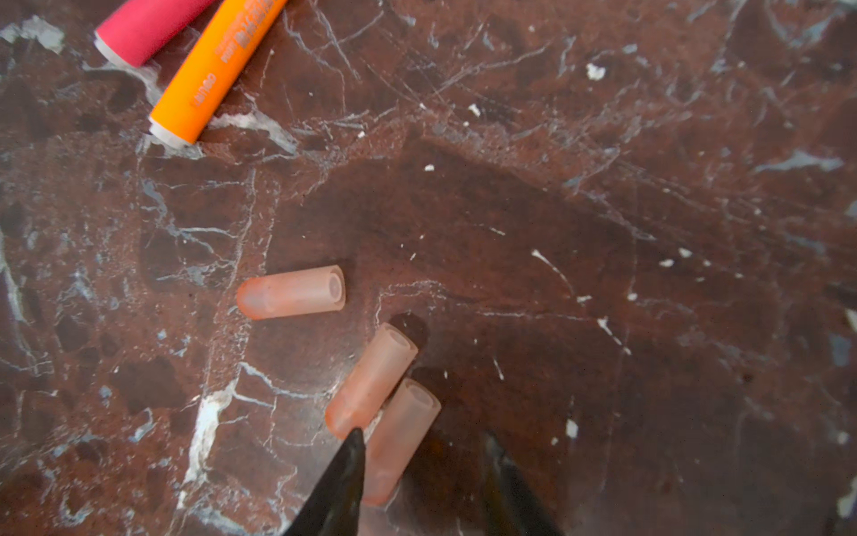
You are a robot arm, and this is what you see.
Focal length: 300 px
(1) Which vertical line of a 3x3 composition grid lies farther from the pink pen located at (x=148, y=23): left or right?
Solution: right
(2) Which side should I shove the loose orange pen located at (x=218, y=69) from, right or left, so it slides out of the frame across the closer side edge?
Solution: right
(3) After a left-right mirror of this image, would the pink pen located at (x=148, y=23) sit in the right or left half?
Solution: right
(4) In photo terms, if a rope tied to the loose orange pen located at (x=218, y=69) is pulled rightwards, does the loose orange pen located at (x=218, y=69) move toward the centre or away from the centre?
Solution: toward the centre
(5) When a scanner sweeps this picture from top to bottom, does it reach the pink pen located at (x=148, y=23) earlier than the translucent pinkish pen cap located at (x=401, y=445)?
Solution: yes
